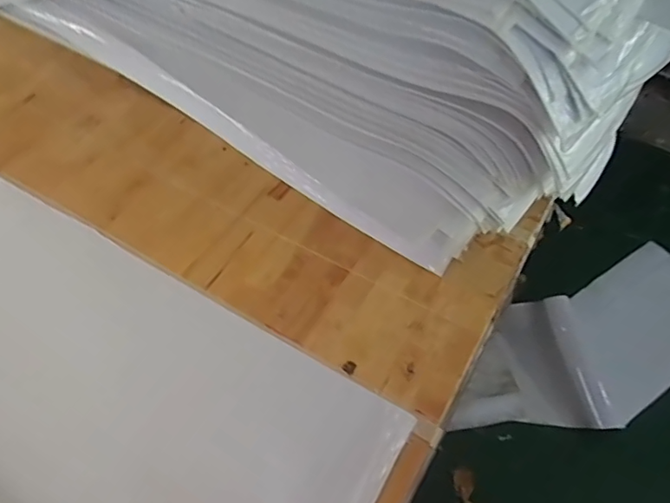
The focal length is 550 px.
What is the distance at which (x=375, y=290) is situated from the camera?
75.2 cm

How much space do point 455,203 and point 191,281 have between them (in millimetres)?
378

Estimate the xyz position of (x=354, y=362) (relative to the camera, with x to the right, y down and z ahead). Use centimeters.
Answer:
(2.4, 13.8, 68.6)

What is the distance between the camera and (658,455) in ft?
4.503

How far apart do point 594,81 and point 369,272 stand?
0.367 meters

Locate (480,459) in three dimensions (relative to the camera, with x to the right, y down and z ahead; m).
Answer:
(0.358, 0.508, 1.362)

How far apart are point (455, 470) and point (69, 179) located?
1076mm

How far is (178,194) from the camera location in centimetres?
83.5

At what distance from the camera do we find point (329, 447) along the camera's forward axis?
62.7cm

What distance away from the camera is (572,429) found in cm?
141.3

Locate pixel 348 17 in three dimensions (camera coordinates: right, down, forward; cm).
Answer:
(1.6, -28.3, 64.7)

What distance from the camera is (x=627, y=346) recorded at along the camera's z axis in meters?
1.532

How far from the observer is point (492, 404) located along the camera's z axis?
1.457m

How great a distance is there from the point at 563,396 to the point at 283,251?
1028 millimetres

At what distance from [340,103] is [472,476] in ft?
3.263

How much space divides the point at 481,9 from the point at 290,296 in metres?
0.419

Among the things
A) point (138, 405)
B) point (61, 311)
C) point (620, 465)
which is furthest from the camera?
point (620, 465)

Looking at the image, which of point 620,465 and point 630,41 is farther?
point 620,465

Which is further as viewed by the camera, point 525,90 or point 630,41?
point 630,41

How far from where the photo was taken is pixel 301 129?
80.5 centimetres

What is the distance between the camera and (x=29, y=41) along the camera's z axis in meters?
1.205

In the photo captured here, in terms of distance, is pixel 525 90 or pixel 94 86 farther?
pixel 94 86

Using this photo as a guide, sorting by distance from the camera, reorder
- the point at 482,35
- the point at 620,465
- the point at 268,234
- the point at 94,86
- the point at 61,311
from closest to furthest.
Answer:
the point at 482,35 → the point at 61,311 → the point at 268,234 → the point at 94,86 → the point at 620,465
